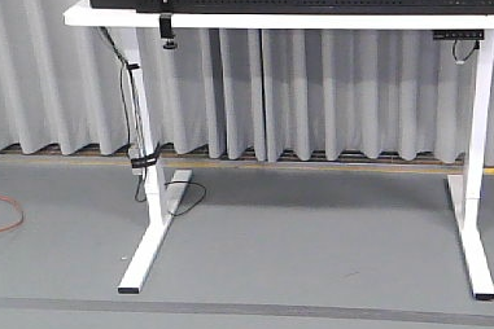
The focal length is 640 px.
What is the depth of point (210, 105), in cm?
248.1
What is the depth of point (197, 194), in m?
2.373
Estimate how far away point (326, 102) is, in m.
2.478
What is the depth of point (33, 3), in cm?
243.4
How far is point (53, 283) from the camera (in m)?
1.982
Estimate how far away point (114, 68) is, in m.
2.561
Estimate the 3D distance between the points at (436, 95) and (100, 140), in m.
1.396
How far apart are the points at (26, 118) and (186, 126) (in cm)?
67.5
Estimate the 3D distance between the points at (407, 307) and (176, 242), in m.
0.794
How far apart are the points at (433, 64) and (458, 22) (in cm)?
84.3
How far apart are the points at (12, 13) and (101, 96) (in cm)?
44.2
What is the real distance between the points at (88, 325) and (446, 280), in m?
1.056
